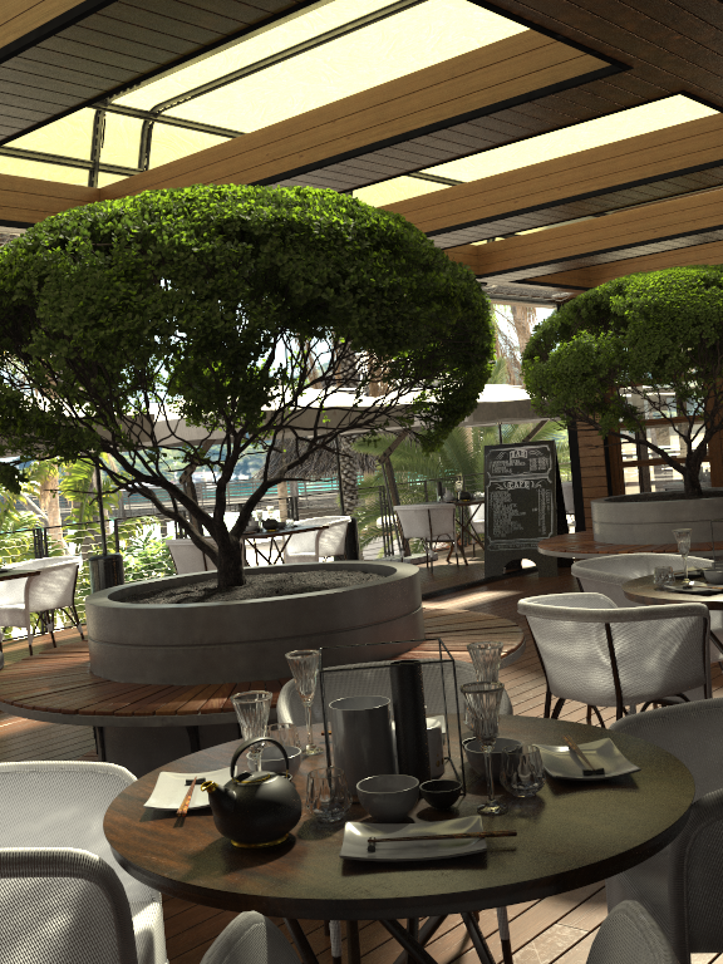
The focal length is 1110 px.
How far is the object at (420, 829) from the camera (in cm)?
188.2
